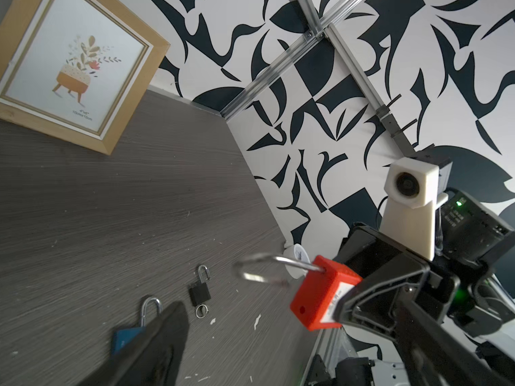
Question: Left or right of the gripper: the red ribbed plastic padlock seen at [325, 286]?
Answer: right

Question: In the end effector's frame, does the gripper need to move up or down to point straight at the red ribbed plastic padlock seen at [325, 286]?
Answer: down

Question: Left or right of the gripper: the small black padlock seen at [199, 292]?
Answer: left

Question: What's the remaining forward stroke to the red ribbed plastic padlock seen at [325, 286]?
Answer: ~3.6 centimetres

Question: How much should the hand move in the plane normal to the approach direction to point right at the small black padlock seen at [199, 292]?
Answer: left by 14.7 centimetres, down by 22.9 centimetres

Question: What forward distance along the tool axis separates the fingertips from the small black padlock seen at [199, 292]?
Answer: ~20.3 centimetres

